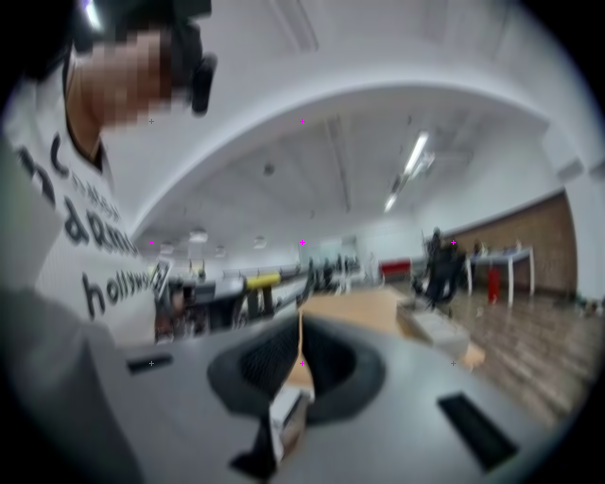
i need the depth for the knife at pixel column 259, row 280 Roughly 20 centimetres.
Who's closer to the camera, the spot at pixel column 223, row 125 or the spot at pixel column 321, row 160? Looks like the spot at pixel column 223, row 125.
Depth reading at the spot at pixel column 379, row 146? Depth: 257 centimetres.
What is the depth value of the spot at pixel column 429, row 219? Close to 404 centimetres.
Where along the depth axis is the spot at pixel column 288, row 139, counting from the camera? 253 centimetres from the camera.
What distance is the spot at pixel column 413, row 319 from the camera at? Close to 42 centimetres.
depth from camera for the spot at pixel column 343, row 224 Somewhere near 597 centimetres.
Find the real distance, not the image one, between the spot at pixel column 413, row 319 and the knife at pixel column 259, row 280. Best guess: 59 centimetres.
